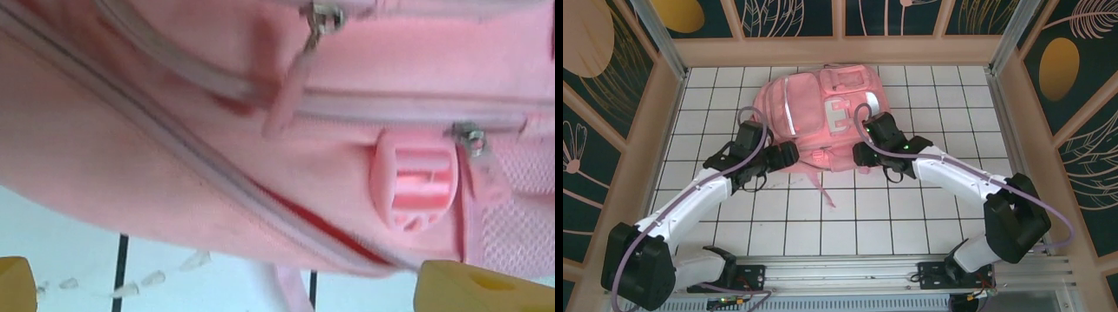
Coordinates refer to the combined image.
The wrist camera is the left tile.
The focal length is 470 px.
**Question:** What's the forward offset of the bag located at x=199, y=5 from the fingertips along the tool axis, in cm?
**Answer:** 6.5

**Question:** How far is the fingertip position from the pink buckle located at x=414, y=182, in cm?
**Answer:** 10.5

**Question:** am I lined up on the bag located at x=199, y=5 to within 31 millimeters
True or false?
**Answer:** False.

